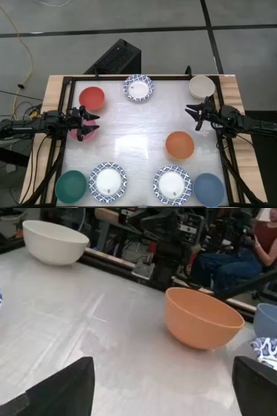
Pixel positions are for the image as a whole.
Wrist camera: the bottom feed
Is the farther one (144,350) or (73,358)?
(144,350)

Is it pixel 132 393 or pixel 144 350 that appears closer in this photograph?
pixel 132 393

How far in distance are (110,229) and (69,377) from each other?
243.0 cm

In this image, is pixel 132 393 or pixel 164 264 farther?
pixel 164 264

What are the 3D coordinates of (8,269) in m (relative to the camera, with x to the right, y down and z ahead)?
(-0.269, -0.089, 0.586)

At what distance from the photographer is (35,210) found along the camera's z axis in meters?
2.238

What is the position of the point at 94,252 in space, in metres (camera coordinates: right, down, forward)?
(-0.140, -0.187, 0.901)

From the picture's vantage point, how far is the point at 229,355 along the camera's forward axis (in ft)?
1.833

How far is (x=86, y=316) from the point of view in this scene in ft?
1.679

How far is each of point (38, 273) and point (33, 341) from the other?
0.273 meters

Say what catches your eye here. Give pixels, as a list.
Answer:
- person (266, 234)

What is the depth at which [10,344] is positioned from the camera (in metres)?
0.365

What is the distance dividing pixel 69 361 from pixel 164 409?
137 millimetres

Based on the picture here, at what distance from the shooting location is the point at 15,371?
1.058 feet

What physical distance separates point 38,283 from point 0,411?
1.756 feet

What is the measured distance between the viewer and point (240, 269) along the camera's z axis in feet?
8.104

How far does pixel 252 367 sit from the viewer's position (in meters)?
0.092

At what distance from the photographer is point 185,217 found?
1.880ft
